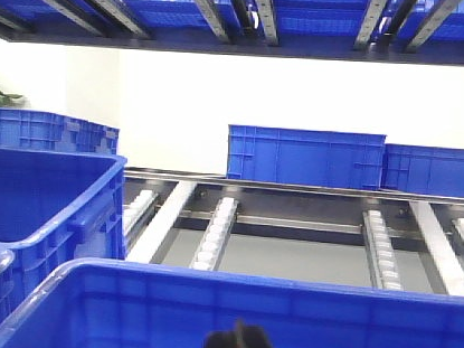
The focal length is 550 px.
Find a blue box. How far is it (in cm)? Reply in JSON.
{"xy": [271, 154], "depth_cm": 150.9}
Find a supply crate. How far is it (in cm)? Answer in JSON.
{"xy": [67, 215], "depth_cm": 62.1}
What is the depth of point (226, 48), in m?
2.100
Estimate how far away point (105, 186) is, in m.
0.727
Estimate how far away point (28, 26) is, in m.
2.169
